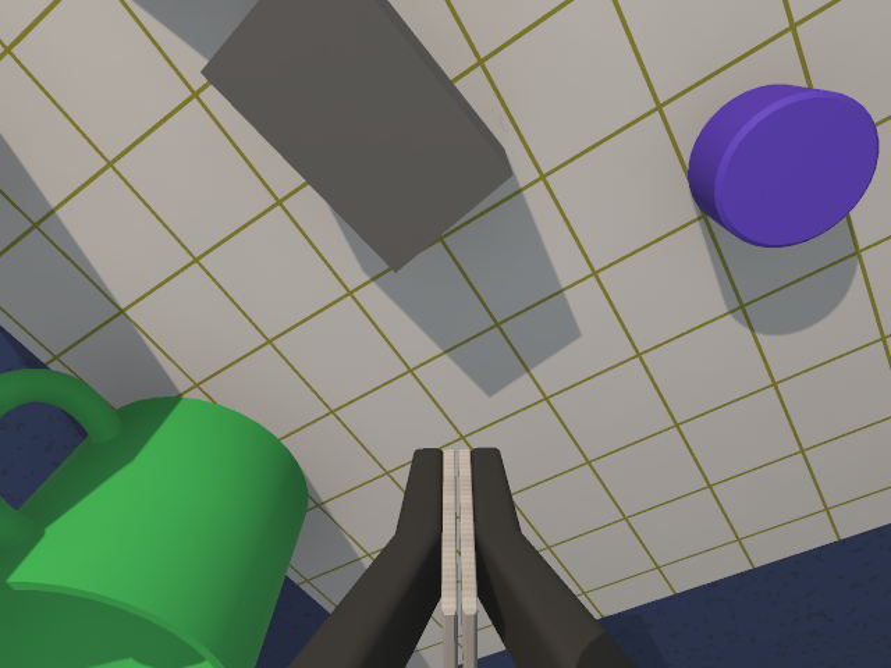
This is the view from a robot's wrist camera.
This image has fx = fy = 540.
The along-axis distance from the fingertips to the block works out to 2.0 inches.
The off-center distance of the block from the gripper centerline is 0.8 inches to the left.
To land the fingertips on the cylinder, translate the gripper 3.1 inches to the right, 1.8 inches up and 2.3 inches forward.
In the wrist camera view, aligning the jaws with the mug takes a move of 3.3 inches to the left and 1.8 inches down.
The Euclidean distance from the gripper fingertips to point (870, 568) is 9.0 inches.
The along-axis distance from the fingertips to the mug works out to 0.9 inches.
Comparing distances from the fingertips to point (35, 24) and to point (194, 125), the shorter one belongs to point (194, 125).
